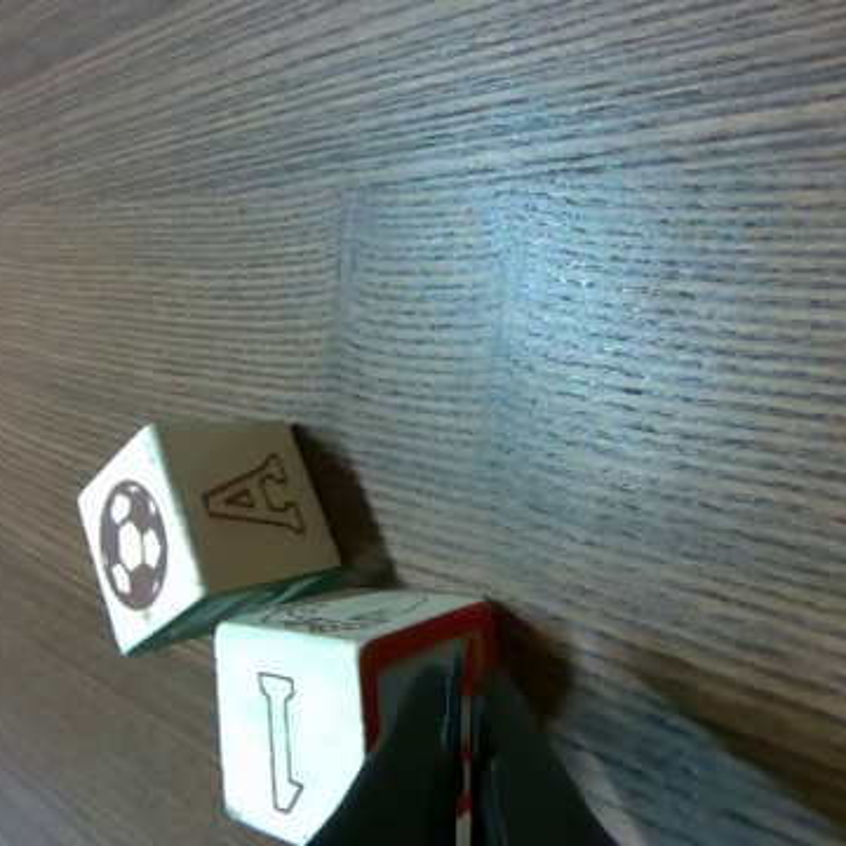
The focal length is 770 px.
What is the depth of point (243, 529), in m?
0.13
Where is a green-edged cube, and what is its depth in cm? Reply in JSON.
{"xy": [203, 529], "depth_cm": 12.1}
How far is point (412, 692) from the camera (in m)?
0.08
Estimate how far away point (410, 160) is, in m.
0.13
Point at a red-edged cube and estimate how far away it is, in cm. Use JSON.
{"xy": [337, 703], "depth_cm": 9.7}
